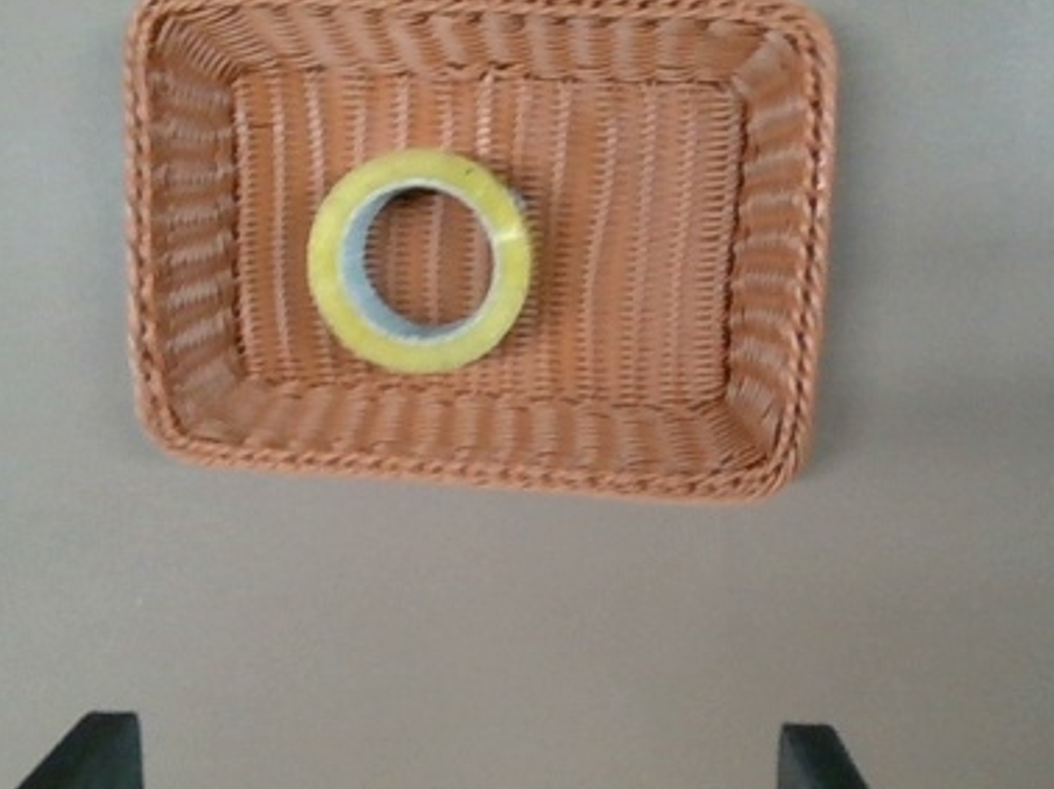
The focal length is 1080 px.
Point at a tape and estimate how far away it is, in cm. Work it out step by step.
Pixel: (335, 263)
Opposite edges: (308, 262), (533, 262)
Apparent size = 533 − 308 = 225 px
True size ≈ 11.5 cm
Depth = focal length × true size ÷ apparent size = 1080 × 11.5 ÷ 225 = 55.2 cm
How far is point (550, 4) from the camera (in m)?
0.51
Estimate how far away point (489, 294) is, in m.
0.55
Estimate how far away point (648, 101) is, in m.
0.57
